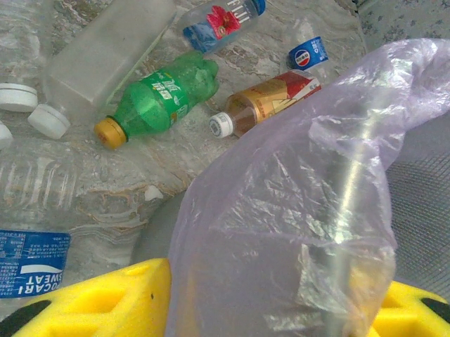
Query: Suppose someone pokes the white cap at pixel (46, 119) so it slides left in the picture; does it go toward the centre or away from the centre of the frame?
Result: away from the centre
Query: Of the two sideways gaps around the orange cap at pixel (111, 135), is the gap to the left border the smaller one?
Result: yes
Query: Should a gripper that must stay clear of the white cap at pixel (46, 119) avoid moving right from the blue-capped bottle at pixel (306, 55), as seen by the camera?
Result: no
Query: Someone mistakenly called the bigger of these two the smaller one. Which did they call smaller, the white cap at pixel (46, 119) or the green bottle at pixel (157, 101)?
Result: the green bottle
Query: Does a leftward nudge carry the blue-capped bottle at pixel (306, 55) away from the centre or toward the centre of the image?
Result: toward the centre
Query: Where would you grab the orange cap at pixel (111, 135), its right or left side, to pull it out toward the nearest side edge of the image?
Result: left
